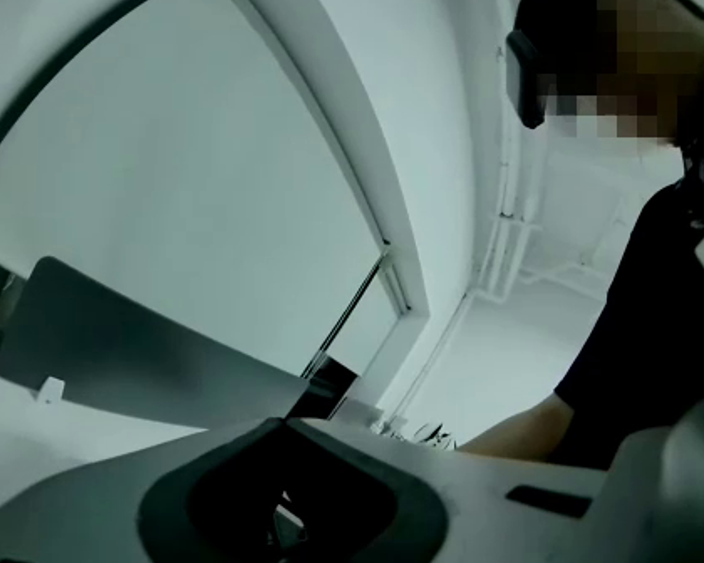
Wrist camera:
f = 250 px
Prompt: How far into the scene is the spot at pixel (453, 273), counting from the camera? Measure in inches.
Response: ~83.8 in

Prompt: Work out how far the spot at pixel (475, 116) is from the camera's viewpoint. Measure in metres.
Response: ~1.520 m

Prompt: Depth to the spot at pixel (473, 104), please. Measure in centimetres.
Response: ~145.3 cm

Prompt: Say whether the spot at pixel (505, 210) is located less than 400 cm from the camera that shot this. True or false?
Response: True

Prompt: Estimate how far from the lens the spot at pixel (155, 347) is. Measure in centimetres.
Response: ~35.9 cm

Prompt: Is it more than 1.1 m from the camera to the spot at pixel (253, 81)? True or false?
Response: False

